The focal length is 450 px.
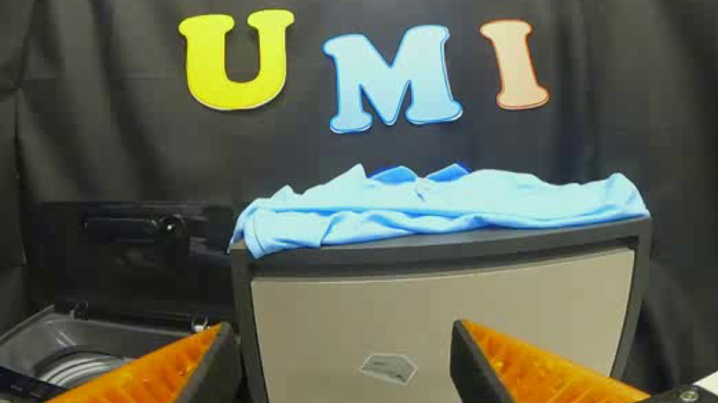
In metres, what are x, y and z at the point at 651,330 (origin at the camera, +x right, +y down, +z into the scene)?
(0.747, 0.415, 0.946)

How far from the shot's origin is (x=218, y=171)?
114.5cm

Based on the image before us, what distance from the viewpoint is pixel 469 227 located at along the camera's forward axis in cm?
41.3

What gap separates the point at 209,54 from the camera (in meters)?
1.131

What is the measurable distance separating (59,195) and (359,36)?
0.960 metres

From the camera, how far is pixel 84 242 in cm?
63.4

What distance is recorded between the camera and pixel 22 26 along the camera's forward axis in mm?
923

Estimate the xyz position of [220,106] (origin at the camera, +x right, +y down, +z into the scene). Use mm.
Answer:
(-374, -286, 1147)

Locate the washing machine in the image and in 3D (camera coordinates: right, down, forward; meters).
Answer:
(66, 358), at (-0.468, 0.315, 0.581)

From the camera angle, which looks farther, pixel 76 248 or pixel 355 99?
pixel 355 99

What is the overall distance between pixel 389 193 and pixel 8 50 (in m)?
1.144

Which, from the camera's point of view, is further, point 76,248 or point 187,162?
point 187,162

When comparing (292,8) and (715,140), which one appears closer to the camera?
(715,140)

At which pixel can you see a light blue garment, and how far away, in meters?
(431, 207), 0.440 meters

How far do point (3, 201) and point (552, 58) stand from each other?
1541 millimetres

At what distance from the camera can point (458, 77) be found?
1.142 m

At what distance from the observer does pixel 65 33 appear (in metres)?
0.985

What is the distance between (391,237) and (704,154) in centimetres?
88.8

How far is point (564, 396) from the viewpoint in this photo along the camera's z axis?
0.099 metres
